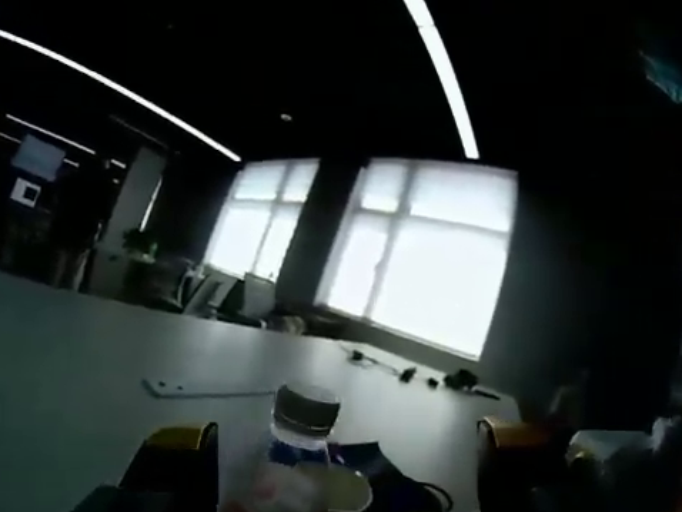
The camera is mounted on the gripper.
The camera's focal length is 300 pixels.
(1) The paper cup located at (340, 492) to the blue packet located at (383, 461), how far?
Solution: The 3D distance between the paper cup located at (340, 492) and the blue packet located at (383, 461) comes to 0.20 m.
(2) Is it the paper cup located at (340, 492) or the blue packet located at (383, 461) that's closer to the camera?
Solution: Depth-wise, of the paper cup located at (340, 492) and the blue packet located at (383, 461), the nearer is the paper cup.
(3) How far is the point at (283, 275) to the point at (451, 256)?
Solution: distance from the point at (283, 275) to the point at (451, 256) is roughly 1.86 m
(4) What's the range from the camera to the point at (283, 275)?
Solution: The distance between the lens and the point at (283, 275) is 3.43 m.
